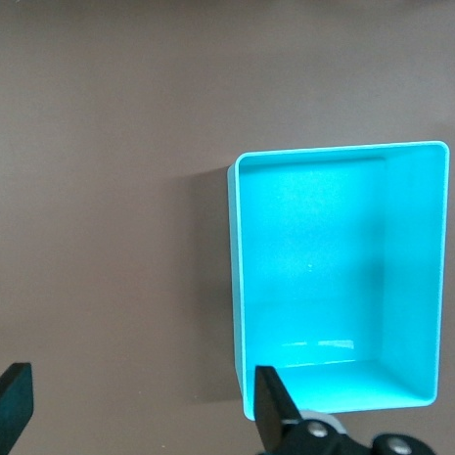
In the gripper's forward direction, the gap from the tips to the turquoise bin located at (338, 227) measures 367 mm.
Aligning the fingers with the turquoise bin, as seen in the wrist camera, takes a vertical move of 30 mm up.
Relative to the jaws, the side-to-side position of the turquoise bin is 247 mm right.
